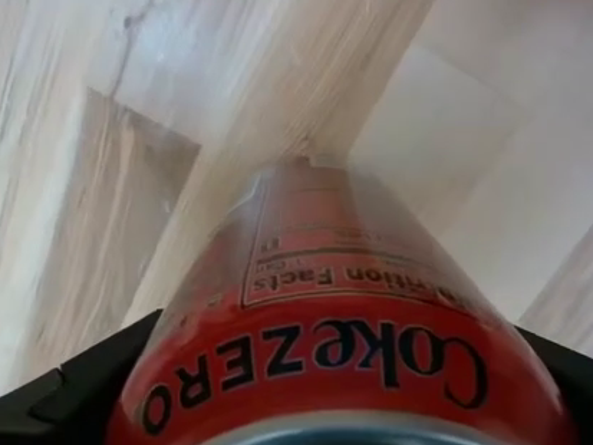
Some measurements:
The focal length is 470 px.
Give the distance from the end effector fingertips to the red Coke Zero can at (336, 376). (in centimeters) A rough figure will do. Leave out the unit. 6
